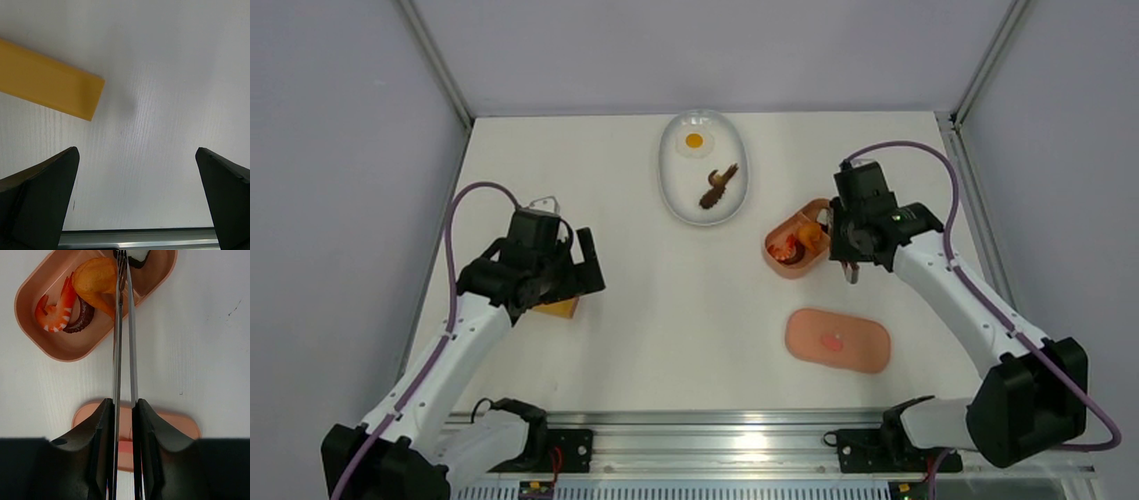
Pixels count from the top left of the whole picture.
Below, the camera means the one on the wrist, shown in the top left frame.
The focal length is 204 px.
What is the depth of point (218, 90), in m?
0.28
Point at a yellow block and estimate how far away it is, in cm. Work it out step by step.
Position in the image: (36, 80)
Endpoints: (23, 99), (40, 54)
Size in pixels = sqrt((40 - 23)**2 + (99 - 54)**2) = 48 px
Physical size ~ 5.2 cm
Distance = focal length * physical size / size in pixels = 204 * 5.2 / 48 = 22.1 cm
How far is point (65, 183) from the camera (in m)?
0.12
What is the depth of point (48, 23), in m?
0.22
